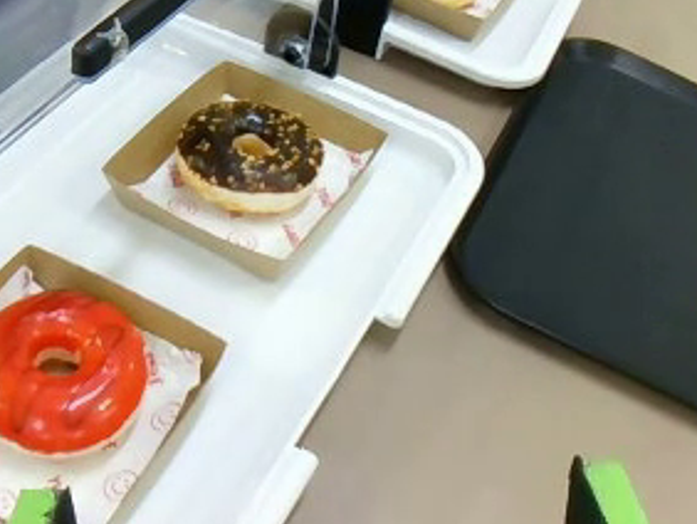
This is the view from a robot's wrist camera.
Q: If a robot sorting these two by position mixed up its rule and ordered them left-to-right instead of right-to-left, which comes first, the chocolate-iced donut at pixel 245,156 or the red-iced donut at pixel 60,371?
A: the red-iced donut
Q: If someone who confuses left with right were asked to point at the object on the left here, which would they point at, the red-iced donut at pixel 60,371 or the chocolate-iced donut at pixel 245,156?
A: the chocolate-iced donut
